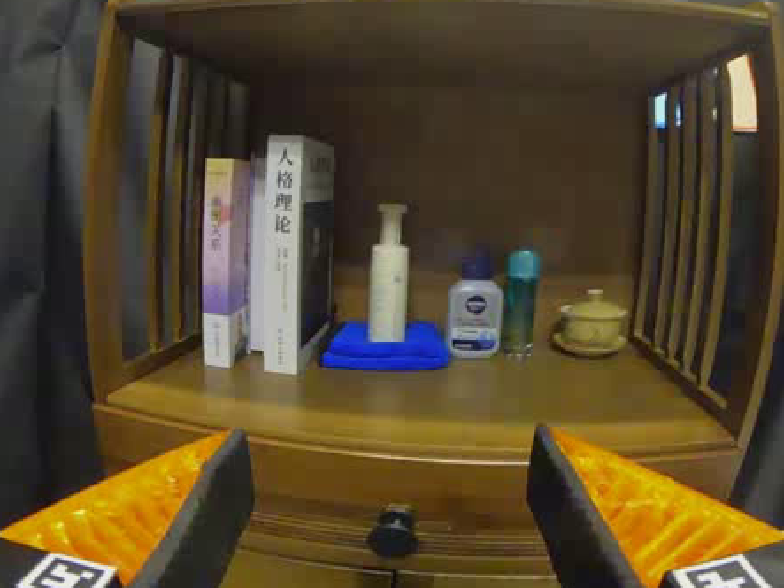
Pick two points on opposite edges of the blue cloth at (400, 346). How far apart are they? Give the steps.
True size ~ 12.4 cm
Endpoints: (328, 346), (445, 346)
Size in pixels = 445 - 328 = 117 px
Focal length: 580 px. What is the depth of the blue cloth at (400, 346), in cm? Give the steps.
Distance from the camera = focal length * true size / size in pixels = 580 * 12.4 / 117 = 61.5 cm
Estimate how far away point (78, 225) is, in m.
0.931
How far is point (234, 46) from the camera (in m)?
0.559
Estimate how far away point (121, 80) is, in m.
0.458
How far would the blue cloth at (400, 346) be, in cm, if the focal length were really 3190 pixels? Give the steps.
Distance from the camera = focal length * true size / size in pixels = 3190 * 12.4 / 117 = 338.1 cm
